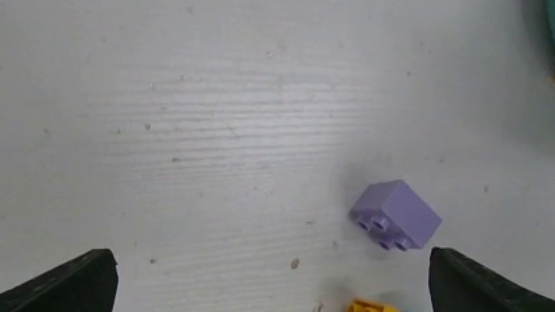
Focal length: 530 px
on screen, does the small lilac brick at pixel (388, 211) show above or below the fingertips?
Above
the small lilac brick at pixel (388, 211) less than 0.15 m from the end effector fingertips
Yep
